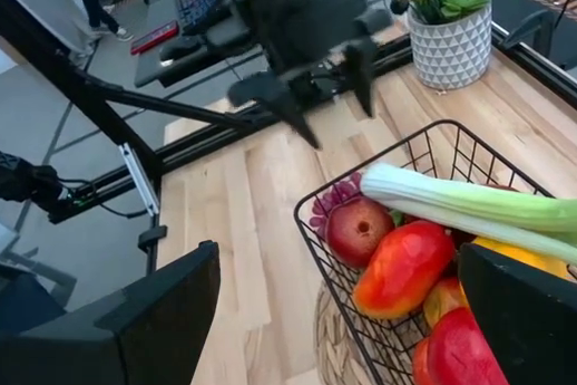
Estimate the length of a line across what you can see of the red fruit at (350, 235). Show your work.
True size ≈ 7.5 cm
Edge pixels: (336, 256), (375, 202)
Size in pixels = √((375 − 336)² + (256 − 202)²) = 67 px
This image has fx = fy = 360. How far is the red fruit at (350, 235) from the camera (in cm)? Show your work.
Depth = focal length × true size / size in pixels = 360 × 7.5 / 67 = 40.3 cm
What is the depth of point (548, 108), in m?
0.559
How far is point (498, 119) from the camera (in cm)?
57.8
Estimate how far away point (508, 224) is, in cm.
27.5
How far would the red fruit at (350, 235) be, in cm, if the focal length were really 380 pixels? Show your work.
Depth = focal length × true size / size in pixels = 380 × 7.5 / 67 = 42.5 cm
